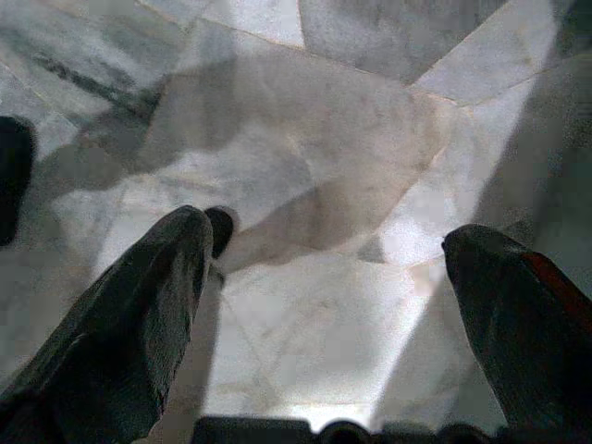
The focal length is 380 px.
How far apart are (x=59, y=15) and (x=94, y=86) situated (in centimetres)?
10.8

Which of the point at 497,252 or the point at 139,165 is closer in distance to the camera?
the point at 497,252

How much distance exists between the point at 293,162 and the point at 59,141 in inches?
14.38

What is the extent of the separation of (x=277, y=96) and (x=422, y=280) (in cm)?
42.1

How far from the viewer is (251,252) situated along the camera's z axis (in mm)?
644

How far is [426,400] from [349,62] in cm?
63.9

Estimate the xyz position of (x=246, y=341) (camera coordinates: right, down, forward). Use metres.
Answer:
(-0.085, 0.217, 0.657)

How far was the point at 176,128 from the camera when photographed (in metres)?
0.60

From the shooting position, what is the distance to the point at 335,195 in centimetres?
65.3

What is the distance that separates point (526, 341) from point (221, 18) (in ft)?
2.12

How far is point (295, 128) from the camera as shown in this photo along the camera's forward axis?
633 mm

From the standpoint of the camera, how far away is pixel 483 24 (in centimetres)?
66.4

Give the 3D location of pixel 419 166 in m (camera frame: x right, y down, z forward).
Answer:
(0.222, -0.093, 0.672)

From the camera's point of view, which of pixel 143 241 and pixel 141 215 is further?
pixel 141 215

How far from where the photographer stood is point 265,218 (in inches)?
25.22

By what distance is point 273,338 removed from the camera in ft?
2.18

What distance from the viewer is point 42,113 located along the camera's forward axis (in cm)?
56.8

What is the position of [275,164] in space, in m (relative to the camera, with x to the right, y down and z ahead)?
(-0.034, -0.090, 0.634)

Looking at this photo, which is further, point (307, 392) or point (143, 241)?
point (307, 392)

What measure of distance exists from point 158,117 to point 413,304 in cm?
55.2

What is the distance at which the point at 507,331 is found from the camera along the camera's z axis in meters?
0.08
